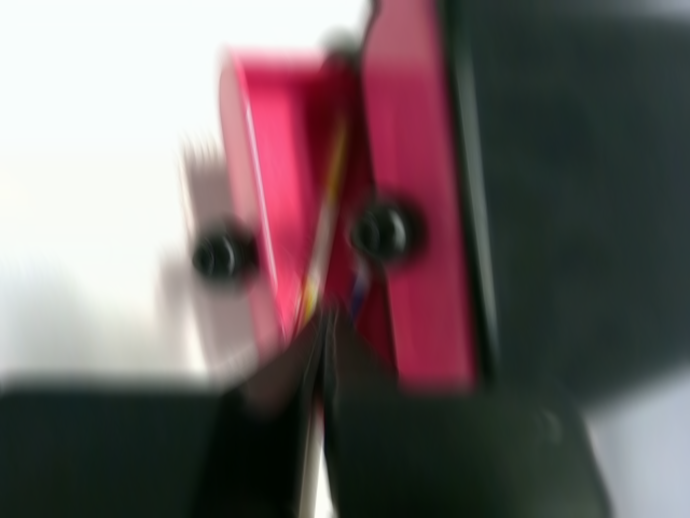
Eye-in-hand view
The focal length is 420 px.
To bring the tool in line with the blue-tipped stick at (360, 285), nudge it right.
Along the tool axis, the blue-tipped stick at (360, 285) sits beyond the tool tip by 6.2 centimetres.
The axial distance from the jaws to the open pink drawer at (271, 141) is 11.0 centimetres.
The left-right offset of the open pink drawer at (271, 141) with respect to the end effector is 3.4 centimetres left.
